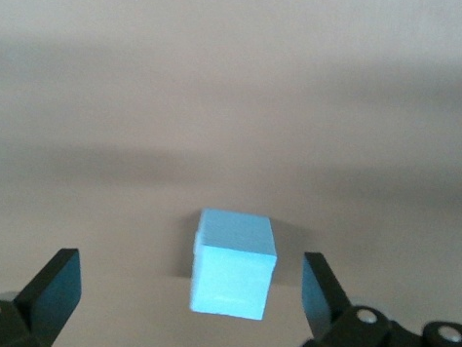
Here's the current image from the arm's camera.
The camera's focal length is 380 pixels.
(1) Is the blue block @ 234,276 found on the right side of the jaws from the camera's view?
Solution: Yes.
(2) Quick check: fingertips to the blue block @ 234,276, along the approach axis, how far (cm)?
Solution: 10.4 centimeters.
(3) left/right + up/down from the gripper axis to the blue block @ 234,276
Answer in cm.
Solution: 2.4 centimeters right, 5.2 centimeters down.
